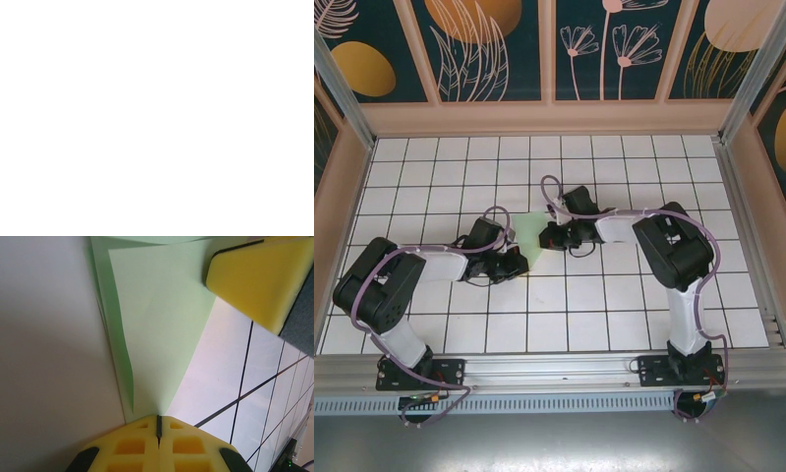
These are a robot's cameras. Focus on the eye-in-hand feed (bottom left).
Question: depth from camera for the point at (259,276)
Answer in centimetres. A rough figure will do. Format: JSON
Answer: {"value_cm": 7}

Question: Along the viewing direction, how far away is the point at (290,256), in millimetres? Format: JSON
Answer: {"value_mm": 66}

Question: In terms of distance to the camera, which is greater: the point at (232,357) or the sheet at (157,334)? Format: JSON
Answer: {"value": "point at (232,357)"}

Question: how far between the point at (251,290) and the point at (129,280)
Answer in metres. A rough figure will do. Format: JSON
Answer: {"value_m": 0.05}

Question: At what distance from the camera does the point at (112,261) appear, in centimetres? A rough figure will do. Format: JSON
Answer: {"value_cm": 6}

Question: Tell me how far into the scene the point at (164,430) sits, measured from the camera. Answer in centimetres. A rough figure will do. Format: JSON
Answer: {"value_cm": 8}

